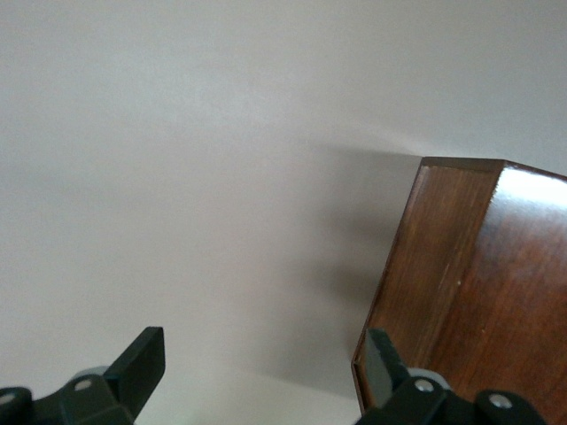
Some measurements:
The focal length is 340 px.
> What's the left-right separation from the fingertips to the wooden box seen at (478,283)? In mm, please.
Right 183 millimeters.
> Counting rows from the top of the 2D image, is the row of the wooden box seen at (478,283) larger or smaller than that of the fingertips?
Smaller.
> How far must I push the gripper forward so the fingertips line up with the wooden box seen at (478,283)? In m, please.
0.142 meters.
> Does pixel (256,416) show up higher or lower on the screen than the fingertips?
Lower.
